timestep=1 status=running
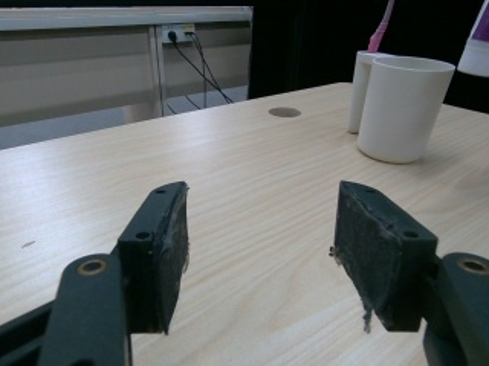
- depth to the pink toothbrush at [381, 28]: 0.368 m
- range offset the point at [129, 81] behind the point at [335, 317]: 1.361 m
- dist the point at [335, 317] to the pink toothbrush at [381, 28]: 0.323 m
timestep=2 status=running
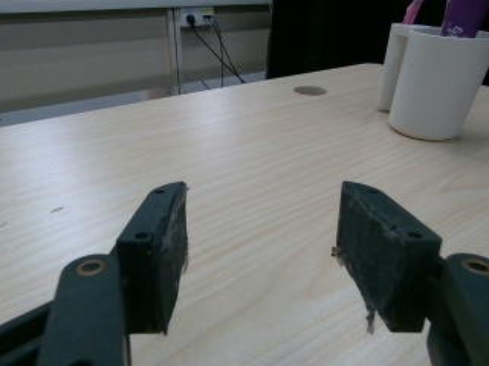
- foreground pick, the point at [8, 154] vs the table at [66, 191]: The table at [66, 191]
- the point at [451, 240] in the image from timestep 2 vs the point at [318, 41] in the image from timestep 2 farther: The point at [318, 41] in the image from timestep 2
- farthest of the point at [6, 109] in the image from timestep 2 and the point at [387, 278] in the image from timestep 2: The point at [6, 109] in the image from timestep 2
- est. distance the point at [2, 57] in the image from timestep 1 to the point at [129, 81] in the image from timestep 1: 0.495 m
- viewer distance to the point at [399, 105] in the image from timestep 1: 0.322 m
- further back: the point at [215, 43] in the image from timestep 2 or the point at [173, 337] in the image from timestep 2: The point at [215, 43] in the image from timestep 2
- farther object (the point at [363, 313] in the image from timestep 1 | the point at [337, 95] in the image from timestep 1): The point at [337, 95] in the image from timestep 1
